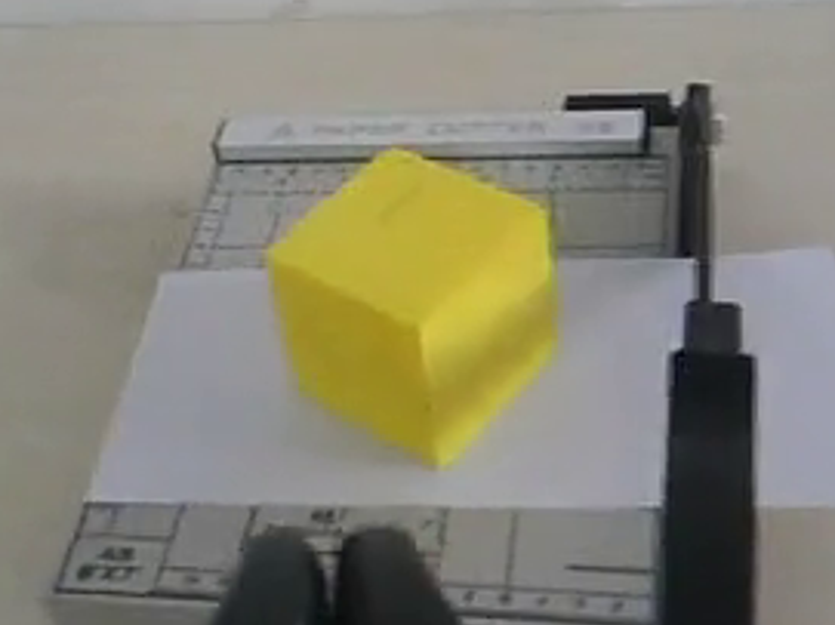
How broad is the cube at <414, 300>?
9.3 centimeters
